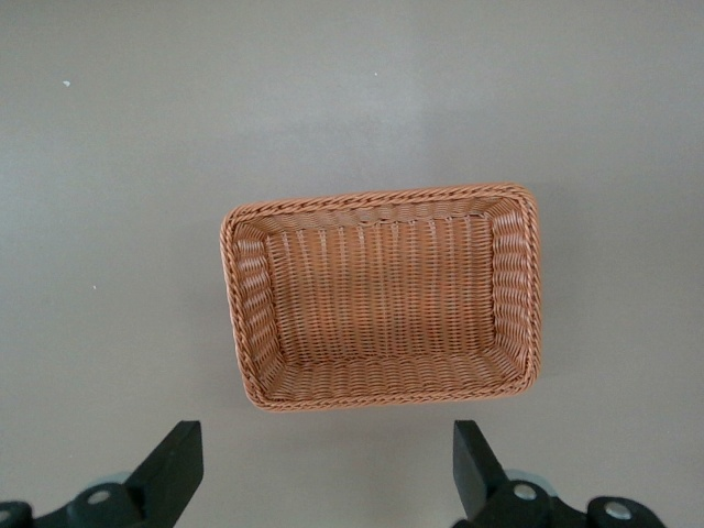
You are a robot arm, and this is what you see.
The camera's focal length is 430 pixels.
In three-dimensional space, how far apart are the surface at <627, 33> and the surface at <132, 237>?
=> About 622 millimetres
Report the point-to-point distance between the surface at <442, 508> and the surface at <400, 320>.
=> About 278 millimetres
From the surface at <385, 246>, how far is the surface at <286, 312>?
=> About 148 millimetres
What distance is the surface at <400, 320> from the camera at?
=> About 531 millimetres
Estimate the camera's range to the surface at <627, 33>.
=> About 471 millimetres
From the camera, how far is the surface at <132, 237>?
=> About 524 millimetres
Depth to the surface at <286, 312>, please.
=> About 533 millimetres
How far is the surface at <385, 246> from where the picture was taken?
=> About 516 millimetres
